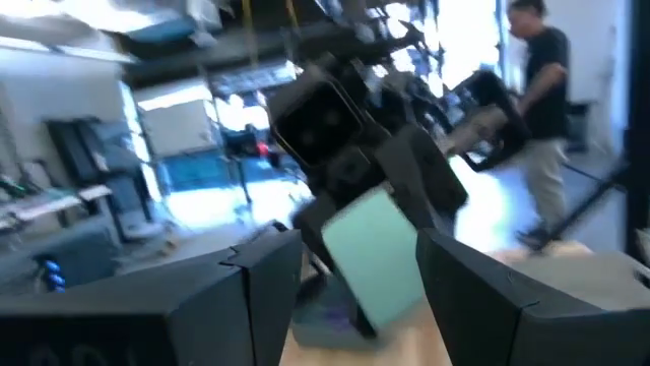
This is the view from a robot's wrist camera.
The depth of the point at (537, 159) is 214cm.
The real-world distance between the point at (214, 226) and the point at (433, 160) is approximately 427cm.
Depth-wise, of the point at (433, 160) and the point at (78, 70), the nearer is the point at (433, 160).
As the crow flies, the point at (261, 74) to the point at (78, 70) is 215cm.
The point at (108, 151) sits 382cm from the camera.
The straight-line distance between the point at (537, 159) and the point at (108, 151) is 430cm.
In this image, the depth of the point at (261, 74) is roughly 455cm.
Relative to the camera, the point at (214, 226) sits at a depth of 414cm.
